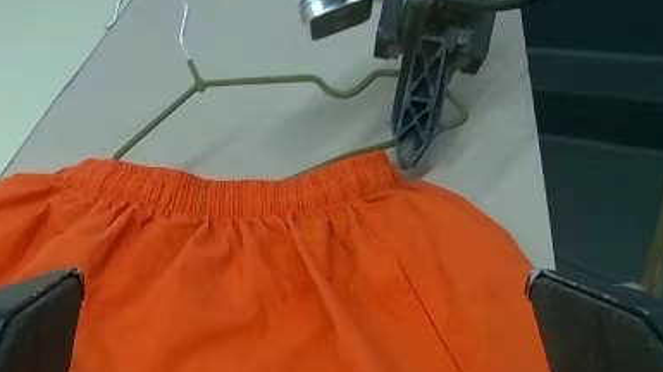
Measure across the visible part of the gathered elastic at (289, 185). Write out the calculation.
Real size ≈ 19.6 cm
Endpoints: (87, 191), (402, 182)
Size in pixels = √((402 − 87)² + (191 − 182)²) = 315 px
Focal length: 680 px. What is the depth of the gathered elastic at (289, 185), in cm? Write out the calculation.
Depth = focal length × real size ÷ size in pixels = 680 × 19.6 ÷ 315 = 42.3 cm
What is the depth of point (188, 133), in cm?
49.8
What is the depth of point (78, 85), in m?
0.590
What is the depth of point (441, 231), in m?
0.350
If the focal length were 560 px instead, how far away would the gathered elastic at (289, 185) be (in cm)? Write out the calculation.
Depth = focal length × real size ÷ size in pixels = 560 × 19.6 ÷ 315 = 34.8 cm
